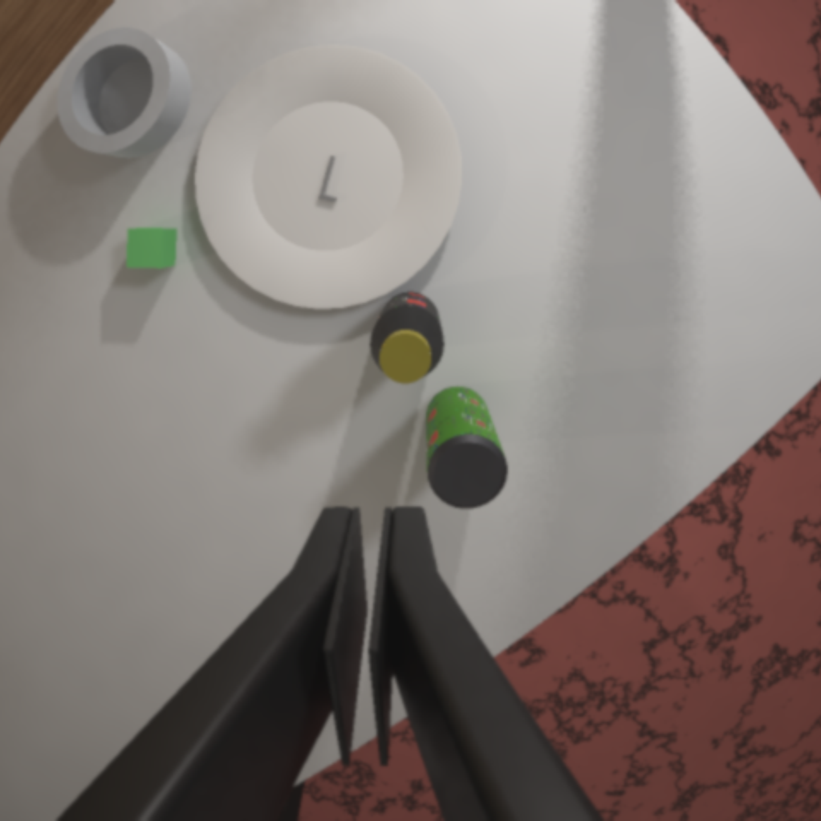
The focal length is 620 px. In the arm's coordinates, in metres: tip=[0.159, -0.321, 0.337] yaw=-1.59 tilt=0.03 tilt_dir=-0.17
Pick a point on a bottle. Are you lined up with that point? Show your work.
Bottle: at (407, 346)
Where the gripper would land: (406, 333)
Error right in the picture: about 0.000 m
Error up in the picture: about -0.007 m
Picture right, in the arm's axes = (cos(yaw), sin(yaw)) = (cos(-1.59), sin(-1.59)) = (-0.019, -1.000)
Picture up, in the arm's axes = (-sin(yaw), cos(yaw)) = (1.000, -0.019)
Move = error right * picture right + error up * picture up = 0.000 * (-0.019, -1.000) + (-0.007) * (1.000, -0.019) = (-0.007, 0.000) m
New position = tip + move = (0.159, -0.321) + (-0.007, 0.000) = (0.152, -0.321) m
Length of the move = sqrt((-0.007)^2 + 0.000^2) = 0.007 m
Lined up (within 0.02 m)? 0.007 < 0.02, so yes
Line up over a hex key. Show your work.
Hex key: at (325, 182)
Where the gripper would land: (406, 333)
Error right in the picture: about -0.066 m
Error up in the picture: about 0.102 m
Picture right, in the arm's axes = (cos(yaw), sin(yaw)) = (cos(-1.59), sin(-1.59)) = (-0.019, -1.000)
Picture up, in the arm's axes = (-sin(yaw), cos(yaw)) = (1.000, -0.019)
Move = error right * picture right + error up * picture up = -0.066 * (-0.019, -1.000) + 0.102 * (1.000, -0.019) = (0.103, 0.064) m
New position = tip + move = (0.159, -0.321) + (0.103, 0.064) = (0.262, -0.257) m
Length of the move = sqrt(0.103^2 + 0.064^2) = 0.121 m
Lined up to begin with (within 0.02 m)? 0.121 >= 0.02, so no
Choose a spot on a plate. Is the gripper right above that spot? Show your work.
Plate: at (370, 177)
Where the gripper would land: (406, 333)
Error right in the picture: about -0.030 m
Error up in the picture: about 0.104 m
Picture right, in the arm's axes = (cos(yaw), sin(yaw)) = (cos(-1.59), sin(-1.59)) = (-0.019, -1.000)
Picture up, in the arm's axes = (-sin(yaw), cos(yaw)) = (1.000, -0.019)
Move = error right * picture right + error up * picture up = -0.030 * (-0.019, -1.000) + 0.104 * (1.000, -0.019) = (0.105, 0.028) m
New position = tip + move = (0.159, -0.321) + (0.105, 0.028) = (0.264, -0.293) m
Length of the move = sqrt(0.105^2 + 0.028^2) = 0.109 m
Lined up (within 0.02 m)? 0.109 >= 0.02, so no
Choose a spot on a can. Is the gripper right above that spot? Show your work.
Can: at (464, 450)
Where the gripper would land: (406, 333)
Error right in the picture: about 0.034 m
Error up in the picture: about -0.078 m
Picture right, in the arm's axes = (cos(yaw), sin(yaw)) = (cos(-1.59), sin(-1.59)) = (-0.019, -1.000)
Picture up, in the arm's axes = (-sin(yaw), cos(yaw)) = (1.000, -0.019)
Move = error right * picture right + error up * picture up = 0.034 * (-0.019, -1.000) + (-0.078) * (1.000, -0.019) = (-0.079, -0.033) m
New position = tip + move = (0.159, -0.321) + (-0.079, -0.033) = (0.080, -0.354) m
Length of the move = sqrt((-0.079)^2 + (-0.033)^2) = 0.086 m
Lined up (within 0.02 m)? 0.086 >= 0.02, so no
